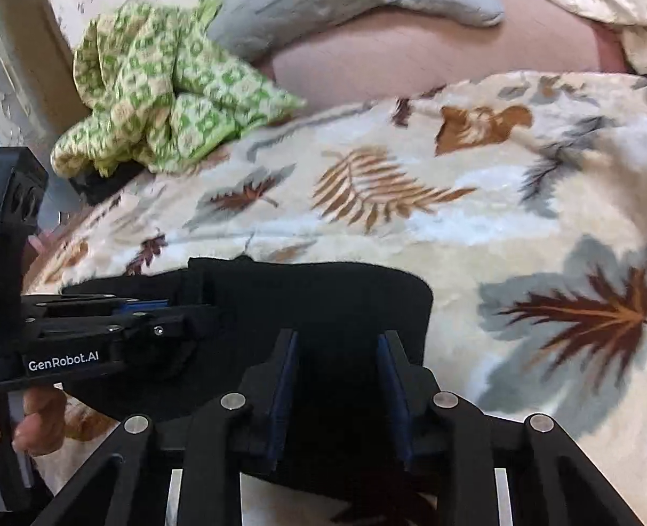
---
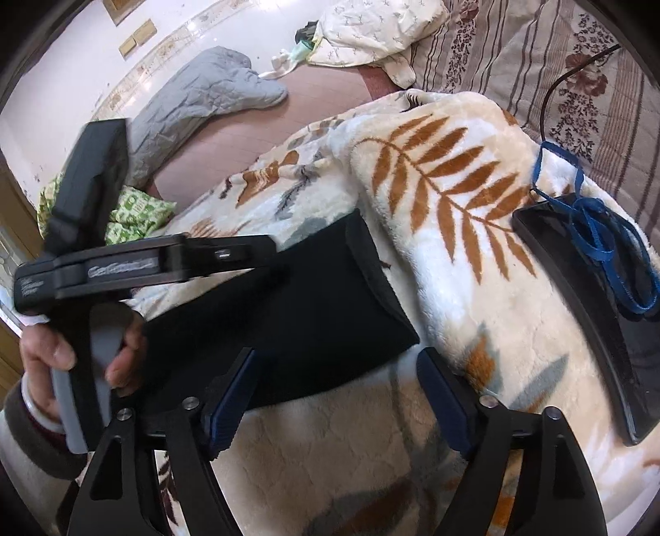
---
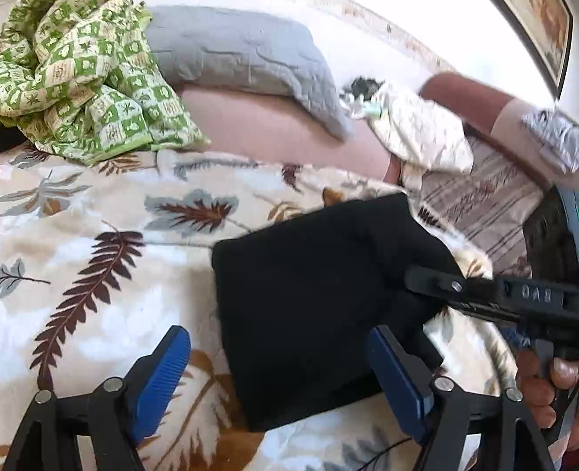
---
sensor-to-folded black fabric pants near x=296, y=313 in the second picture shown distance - 15.1 centimeters
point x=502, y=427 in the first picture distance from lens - 6.7 centimeters
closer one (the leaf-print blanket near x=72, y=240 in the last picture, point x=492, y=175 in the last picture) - the leaf-print blanket near x=72, y=240 in the last picture
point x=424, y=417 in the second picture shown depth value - 9.8 centimeters
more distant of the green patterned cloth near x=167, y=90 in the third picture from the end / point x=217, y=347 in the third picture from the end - the green patterned cloth near x=167, y=90 in the third picture from the end
